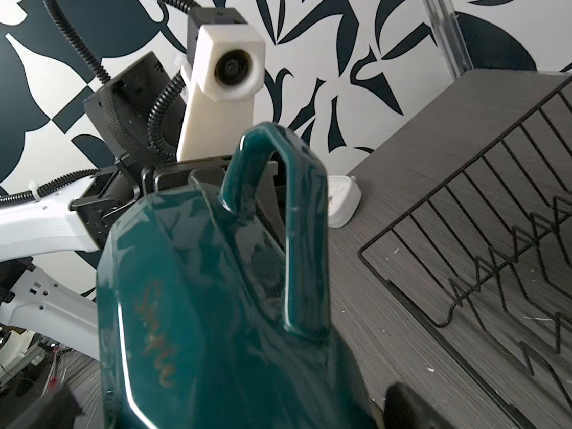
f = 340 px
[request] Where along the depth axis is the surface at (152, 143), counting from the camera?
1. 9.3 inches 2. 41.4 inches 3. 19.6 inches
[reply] 1.
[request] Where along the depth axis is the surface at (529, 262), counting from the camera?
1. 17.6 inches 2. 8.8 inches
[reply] 1.
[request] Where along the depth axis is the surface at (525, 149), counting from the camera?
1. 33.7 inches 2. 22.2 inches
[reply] 2.
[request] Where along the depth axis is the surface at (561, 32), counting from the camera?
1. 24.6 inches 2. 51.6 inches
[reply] 1.
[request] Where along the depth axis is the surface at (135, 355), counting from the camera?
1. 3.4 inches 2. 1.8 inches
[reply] 1.
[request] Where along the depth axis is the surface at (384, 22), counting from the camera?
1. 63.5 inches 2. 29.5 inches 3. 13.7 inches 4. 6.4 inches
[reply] 2.
